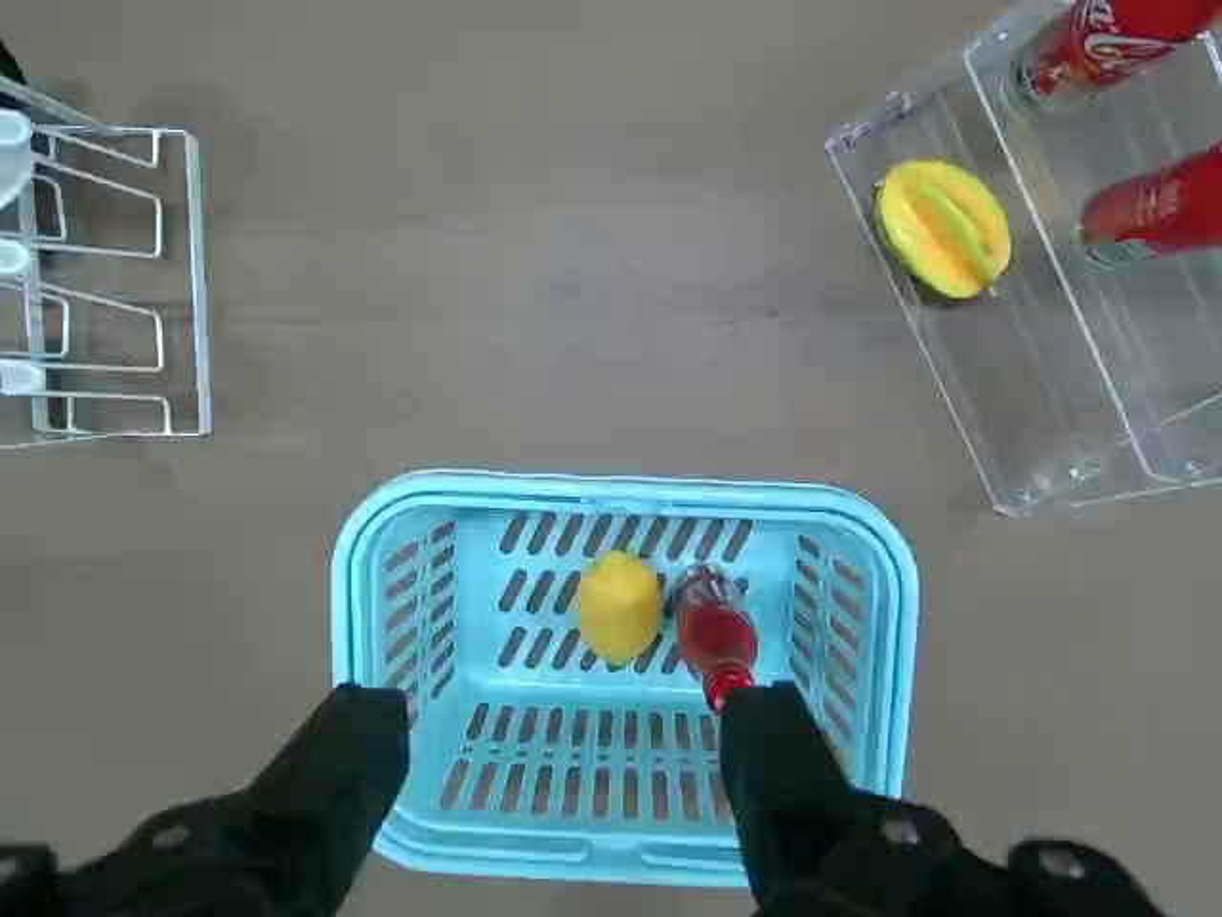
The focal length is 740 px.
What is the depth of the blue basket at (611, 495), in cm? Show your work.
True size: about 32.1 cm
Opposite edges: (330, 668), (910, 691)
Size in the image = sqrt((910 - 330)^2 + (691 - 668)^2) = 580 px
Depth = focal length * true size / size in the image = 740 * 32.1 / 580 = 41.0 cm
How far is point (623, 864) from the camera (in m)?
0.423
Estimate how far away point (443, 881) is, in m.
0.625
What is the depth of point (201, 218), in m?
0.561
